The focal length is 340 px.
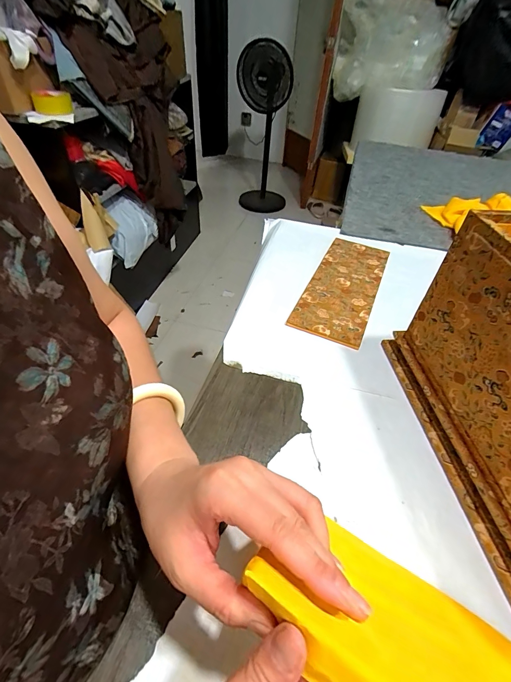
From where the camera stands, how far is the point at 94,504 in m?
0.220

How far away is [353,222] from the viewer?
72.7 cm

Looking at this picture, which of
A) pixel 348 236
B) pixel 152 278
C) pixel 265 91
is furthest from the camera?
pixel 265 91

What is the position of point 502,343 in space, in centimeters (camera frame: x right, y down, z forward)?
(21.1, 0.2, 28.8)

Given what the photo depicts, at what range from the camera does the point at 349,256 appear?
62.2 cm

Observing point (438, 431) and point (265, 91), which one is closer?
point (438, 431)

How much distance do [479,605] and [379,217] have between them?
68.1 centimetres

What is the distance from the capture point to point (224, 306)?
1.747m

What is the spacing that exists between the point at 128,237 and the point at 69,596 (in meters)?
1.264

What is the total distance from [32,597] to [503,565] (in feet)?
1.136

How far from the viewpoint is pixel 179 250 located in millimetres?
1763

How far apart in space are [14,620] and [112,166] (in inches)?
53.63

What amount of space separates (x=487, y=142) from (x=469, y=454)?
202.3cm

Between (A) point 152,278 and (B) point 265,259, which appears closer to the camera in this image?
(B) point 265,259

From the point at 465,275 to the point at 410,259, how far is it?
0.343 meters

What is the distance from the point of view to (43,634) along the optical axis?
184mm

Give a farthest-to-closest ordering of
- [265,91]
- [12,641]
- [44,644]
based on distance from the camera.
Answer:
[265,91], [44,644], [12,641]

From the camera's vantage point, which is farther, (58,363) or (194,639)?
(194,639)

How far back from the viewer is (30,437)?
0.183 m

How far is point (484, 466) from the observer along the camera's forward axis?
31.2cm

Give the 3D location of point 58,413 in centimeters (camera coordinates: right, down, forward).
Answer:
(-11.5, 4.2, 19.6)

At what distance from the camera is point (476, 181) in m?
0.925

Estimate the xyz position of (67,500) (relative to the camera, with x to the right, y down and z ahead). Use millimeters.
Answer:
(-111, 94, 199)
